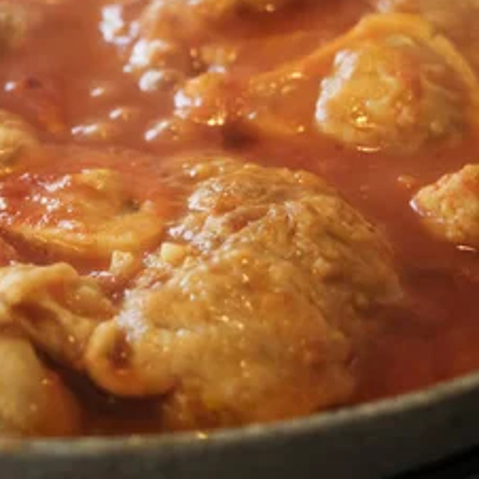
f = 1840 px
### Width of the meat piece in sauce near (x=251, y=304) please.
A) 1.2 in
B) 2.6 in
C) 1.7 in
D) 3.8 in
B

### In this picture, how far from the camera is the meat piece in sauce near (x=251, y=304)?
A) 15.5 in
B) 26.5 in
A

